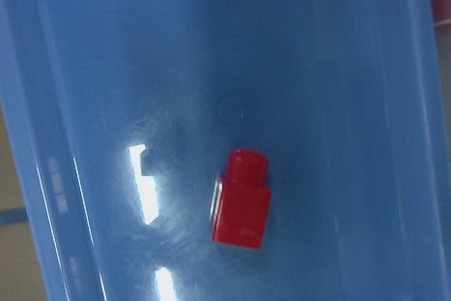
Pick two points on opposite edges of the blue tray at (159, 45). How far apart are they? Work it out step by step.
Actual size ≈ 25.6 cm
Opposite edges: (18, 170), (442, 122)
Apparent size = √((442 - 18)² + (170 - 122)²) = 427 px
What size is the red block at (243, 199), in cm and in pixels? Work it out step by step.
Actual size ≈ 6.0 cm
Opposite edges: (235, 245), (252, 151)
Apparent size = √((252 - 235)² + (245 - 151)²) = 96 px
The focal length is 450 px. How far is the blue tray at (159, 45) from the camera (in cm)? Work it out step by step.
Depth = focal length × actual size / apparent size = 450 × 25.6 / 427 = 27.0 cm
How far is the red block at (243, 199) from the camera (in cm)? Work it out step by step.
Depth = focal length × actual size / apparent size = 450 × 6.0 / 96 = 28.1 cm
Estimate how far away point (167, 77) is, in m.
0.29
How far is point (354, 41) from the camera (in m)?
0.30
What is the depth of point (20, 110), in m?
0.25
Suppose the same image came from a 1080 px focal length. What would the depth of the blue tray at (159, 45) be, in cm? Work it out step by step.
Depth = focal length × actual size / apparent size = 1080 × 25.6 / 427 = 64.7 cm
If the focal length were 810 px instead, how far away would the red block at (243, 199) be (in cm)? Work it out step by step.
Depth = focal length × actual size / apparent size = 810 × 6.0 / 96 = 50.6 cm
